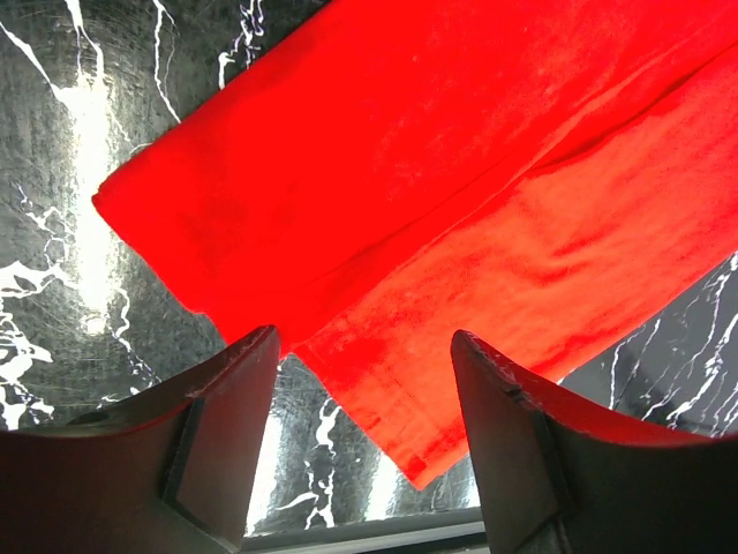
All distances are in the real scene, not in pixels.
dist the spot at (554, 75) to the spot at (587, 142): 0.039 metres
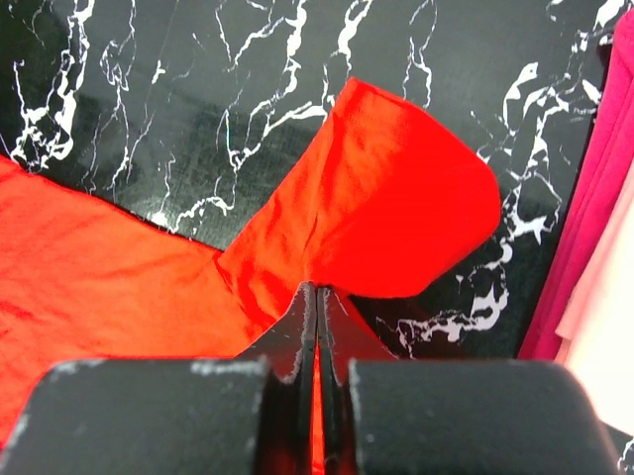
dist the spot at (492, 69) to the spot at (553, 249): 0.104 metres
